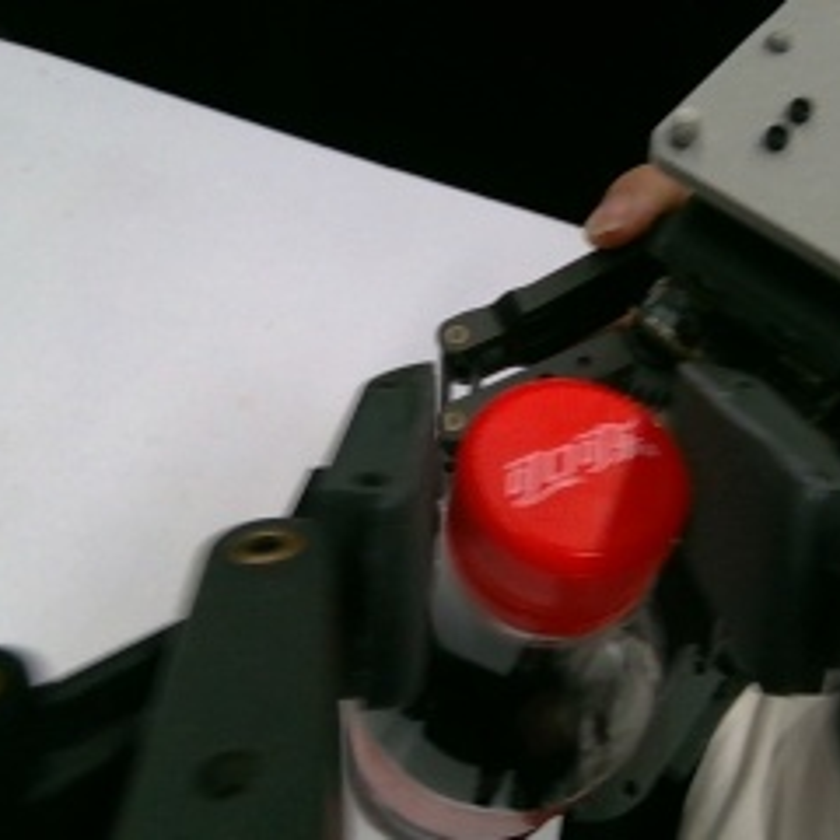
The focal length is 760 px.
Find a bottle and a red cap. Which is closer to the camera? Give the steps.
Bottle: pixel (474, 761), depth: about 13.5 cm
Red cap: pixel (565, 516), depth: about 10.8 cm
Compare the depths: 10.8 < 13.5
Closer to the camera: red cap
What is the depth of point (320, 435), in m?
0.36
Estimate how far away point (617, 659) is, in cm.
13.7
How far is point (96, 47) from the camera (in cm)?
100.3
